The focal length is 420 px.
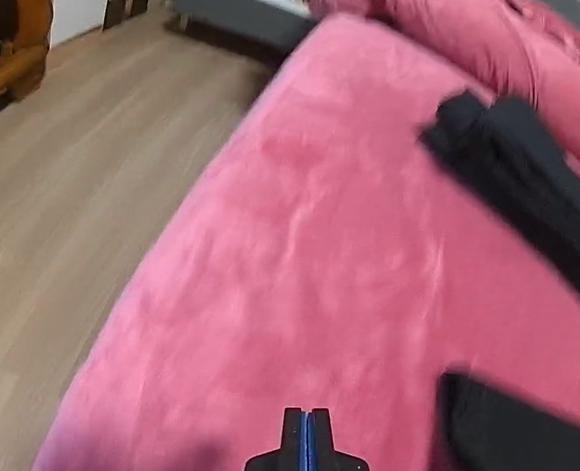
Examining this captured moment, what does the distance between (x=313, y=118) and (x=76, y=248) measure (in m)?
0.560

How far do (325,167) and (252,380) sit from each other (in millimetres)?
201

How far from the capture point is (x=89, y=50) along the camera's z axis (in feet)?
3.931

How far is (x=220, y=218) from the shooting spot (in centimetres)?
28.1

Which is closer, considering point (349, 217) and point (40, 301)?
point (349, 217)

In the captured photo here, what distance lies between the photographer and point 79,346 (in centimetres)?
61.2

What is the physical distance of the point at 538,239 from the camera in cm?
35.2

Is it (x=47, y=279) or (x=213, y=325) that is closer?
(x=213, y=325)

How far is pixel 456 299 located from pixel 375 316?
0.078m

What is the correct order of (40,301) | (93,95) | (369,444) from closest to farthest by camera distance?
1. (369,444)
2. (40,301)
3. (93,95)

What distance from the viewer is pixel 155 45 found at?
1.334 meters

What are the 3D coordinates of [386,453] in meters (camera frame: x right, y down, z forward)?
(0.053, 0.117, 0.198)

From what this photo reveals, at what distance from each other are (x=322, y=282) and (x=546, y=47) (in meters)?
0.778

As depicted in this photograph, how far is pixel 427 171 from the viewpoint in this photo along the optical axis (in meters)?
0.398

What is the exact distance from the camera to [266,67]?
145.7cm

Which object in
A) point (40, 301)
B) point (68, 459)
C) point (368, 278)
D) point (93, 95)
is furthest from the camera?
point (93, 95)

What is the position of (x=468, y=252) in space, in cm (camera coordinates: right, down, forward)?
(15.3, 1.1, 33.5)

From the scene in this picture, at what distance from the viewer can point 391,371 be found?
0.768ft

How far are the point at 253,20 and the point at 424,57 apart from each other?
0.821 meters

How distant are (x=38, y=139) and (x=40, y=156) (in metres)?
0.073

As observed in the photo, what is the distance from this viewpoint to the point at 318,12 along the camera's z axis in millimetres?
782

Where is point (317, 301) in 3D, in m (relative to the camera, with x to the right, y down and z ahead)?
(0.017, 0.041, 0.254)

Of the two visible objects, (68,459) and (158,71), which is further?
(158,71)
